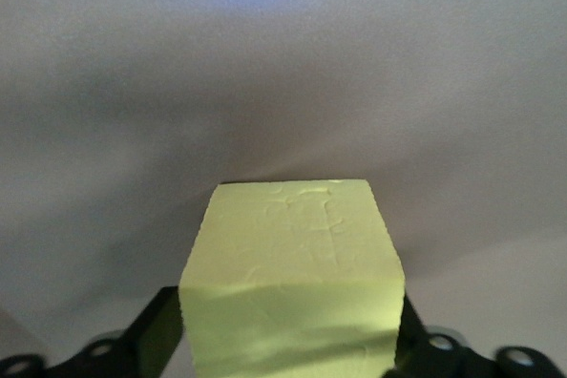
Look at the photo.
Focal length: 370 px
The sideways and vertical offset from the gripper's axis to the yellow block is 1 cm right and 3 cm up.
